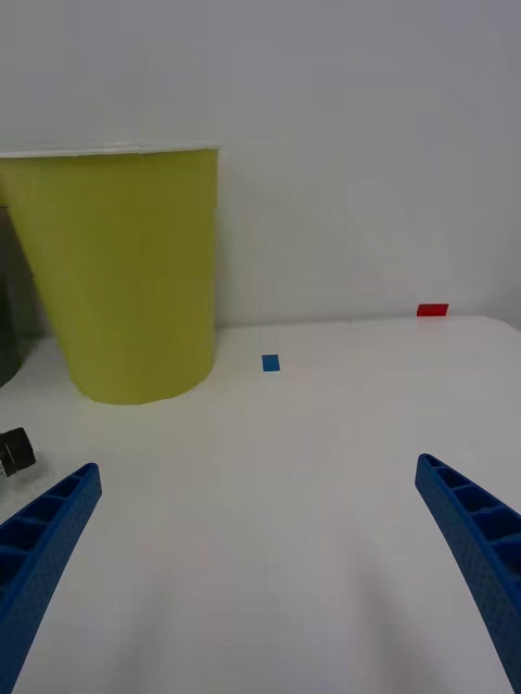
From the viewpoint of this photo, the point at (288, 198) is 51.2 cm away.
The point at (389, 423) appears at a camera distance of 38.6 cm.
In camera coordinates, the point at (493, 200) has a depth of 53.3 cm.
The Euclidean distance from the point at (436, 656) to the point at (147, 675) measures 14.6 cm.
From where the picture was taken, the point at (90, 38) is about 41.8 cm away.
The distance separating the point at (90, 38) and the point at (493, 200) is roughly 49.2 cm.
Measured from the camera, the farther of the point at (34, 318) and the point at (147, 675) is the point at (34, 318).
Relative to the camera, the point at (436, 656) sits at a depth of 21.4 cm.
